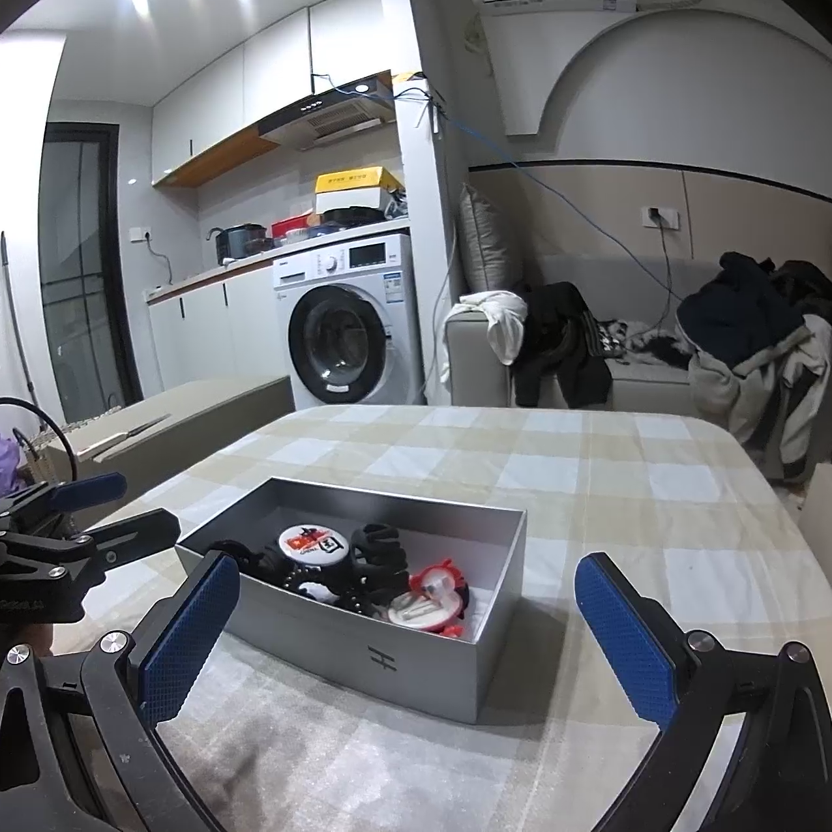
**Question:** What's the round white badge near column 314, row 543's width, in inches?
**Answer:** About 1.7 inches.

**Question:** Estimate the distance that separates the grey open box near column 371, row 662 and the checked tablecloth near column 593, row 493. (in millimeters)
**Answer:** Looks like 258 millimeters.

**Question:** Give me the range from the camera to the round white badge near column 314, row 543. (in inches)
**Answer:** It's roughly 9.2 inches from the lens.

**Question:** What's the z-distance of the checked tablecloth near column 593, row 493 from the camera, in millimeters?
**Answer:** About 334 millimeters.

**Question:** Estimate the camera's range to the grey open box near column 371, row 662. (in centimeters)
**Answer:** Around 15.8 centimeters.

